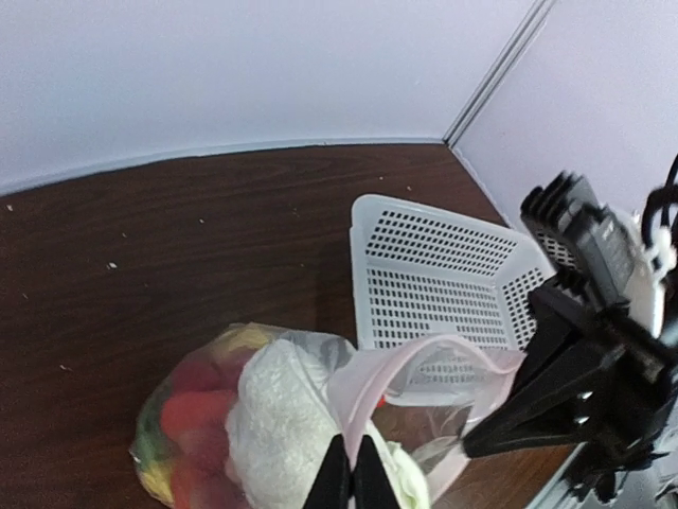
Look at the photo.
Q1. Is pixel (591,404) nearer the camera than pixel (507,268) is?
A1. Yes

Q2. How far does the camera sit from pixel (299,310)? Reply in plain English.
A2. About 44.7 centimetres.

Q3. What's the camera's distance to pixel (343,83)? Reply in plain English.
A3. Depth: 57.7 centimetres.

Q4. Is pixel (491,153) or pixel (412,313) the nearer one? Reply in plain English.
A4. The closer one is pixel (412,313).

